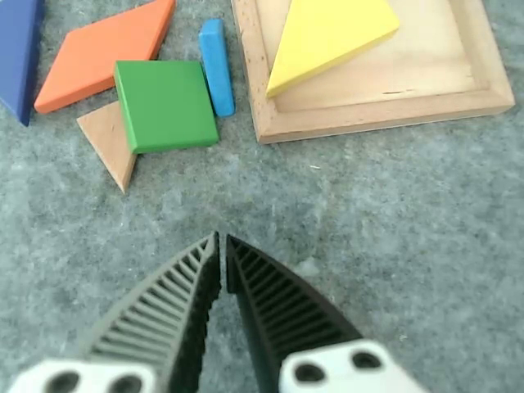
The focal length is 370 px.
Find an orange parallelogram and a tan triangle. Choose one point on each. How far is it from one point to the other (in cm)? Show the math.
Orange parallelogram: at (102, 53), depth ~ 16.0 cm
Tan triangle: at (110, 146), depth ~ 15.3 cm
Offset in the image plane ~ 4.1 cm
Depth offset = 16.0 - 15.3 = 0.7 cm
Straight-line distance = sqrt(offset in the image plane**2 + depth offset**2) = sqrt(4.1**2 + 0.7**2) = 4.2 cm
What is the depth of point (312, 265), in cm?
15.7
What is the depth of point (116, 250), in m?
0.15
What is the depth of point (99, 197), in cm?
15.2
